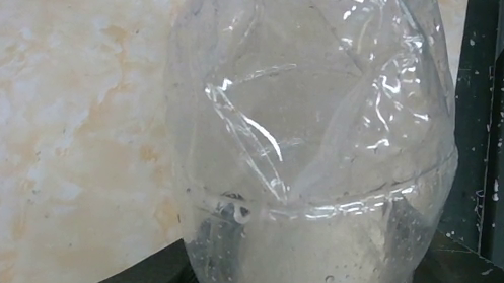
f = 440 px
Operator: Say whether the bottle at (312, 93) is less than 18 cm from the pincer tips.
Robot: Yes
